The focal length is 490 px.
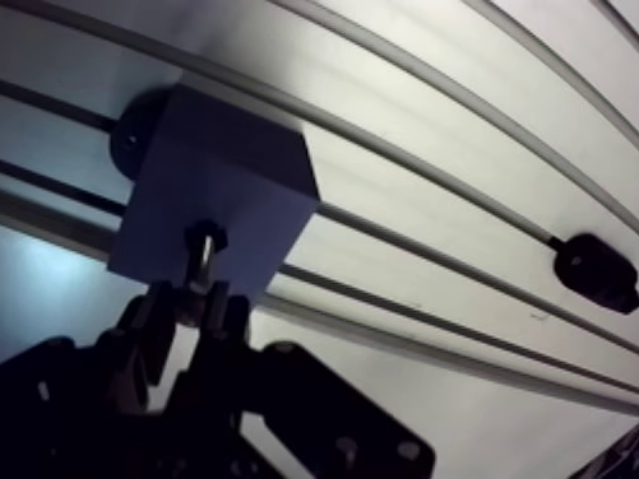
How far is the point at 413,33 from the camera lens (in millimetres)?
235

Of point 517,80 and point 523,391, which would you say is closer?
point 517,80

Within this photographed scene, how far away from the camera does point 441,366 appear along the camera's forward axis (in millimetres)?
376

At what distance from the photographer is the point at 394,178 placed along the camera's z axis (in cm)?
28.5

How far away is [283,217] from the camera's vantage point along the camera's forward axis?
0.208 meters

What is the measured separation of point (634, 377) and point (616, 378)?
3.7 cm

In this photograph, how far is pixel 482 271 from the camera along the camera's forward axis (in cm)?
34.9

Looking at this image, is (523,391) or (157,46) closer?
(157,46)

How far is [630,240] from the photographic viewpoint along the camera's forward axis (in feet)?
1.118

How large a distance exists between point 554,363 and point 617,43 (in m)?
0.306

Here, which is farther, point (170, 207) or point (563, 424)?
point (563, 424)

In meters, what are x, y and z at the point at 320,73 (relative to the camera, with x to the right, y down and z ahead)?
(0.002, -0.086, 0.243)

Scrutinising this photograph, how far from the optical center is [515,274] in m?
0.344

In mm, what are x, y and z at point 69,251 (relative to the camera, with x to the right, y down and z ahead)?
(-152, 7, 270)

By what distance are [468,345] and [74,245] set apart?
30.7 centimetres

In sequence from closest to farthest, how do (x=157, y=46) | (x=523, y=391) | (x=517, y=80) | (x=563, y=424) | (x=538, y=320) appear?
(x=157, y=46) < (x=517, y=80) < (x=538, y=320) < (x=523, y=391) < (x=563, y=424)

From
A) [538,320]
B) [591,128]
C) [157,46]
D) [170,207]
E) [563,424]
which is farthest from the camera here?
[563,424]

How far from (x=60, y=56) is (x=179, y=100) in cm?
7.3

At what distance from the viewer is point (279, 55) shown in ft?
0.769

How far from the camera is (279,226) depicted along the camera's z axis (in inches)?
8.30

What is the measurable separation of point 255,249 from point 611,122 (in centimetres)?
24.8

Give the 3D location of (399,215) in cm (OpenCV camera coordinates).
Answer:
(5.0, -1.5, 30.0)

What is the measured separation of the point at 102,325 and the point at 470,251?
25.6cm
